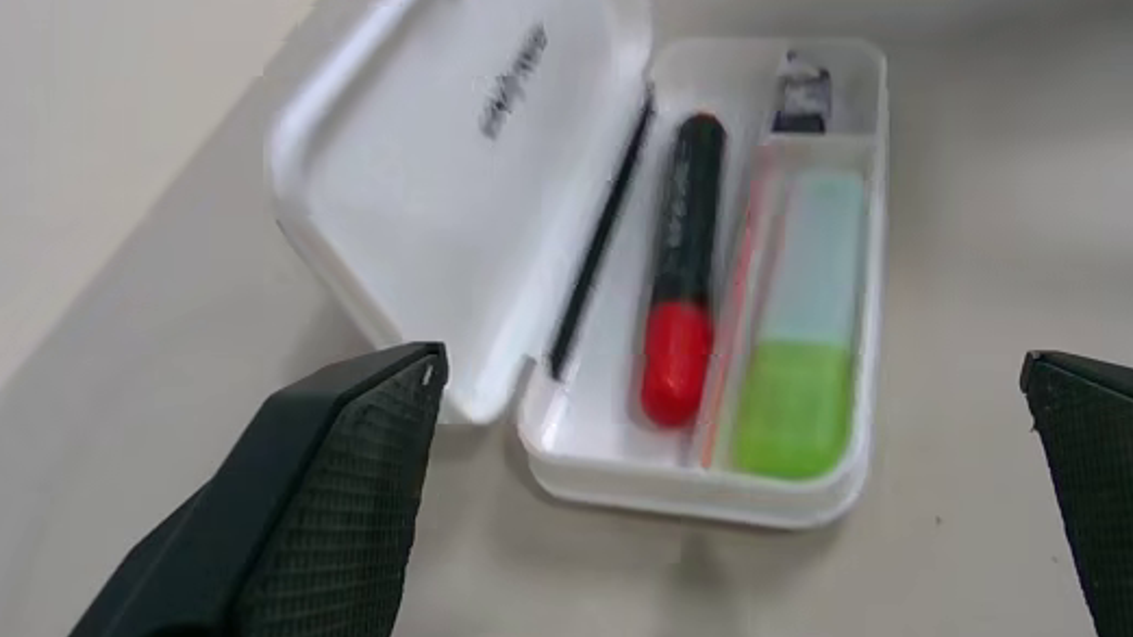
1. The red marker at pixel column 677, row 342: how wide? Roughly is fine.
The breadth of the red marker at pixel column 677, row 342 is about 16 mm.
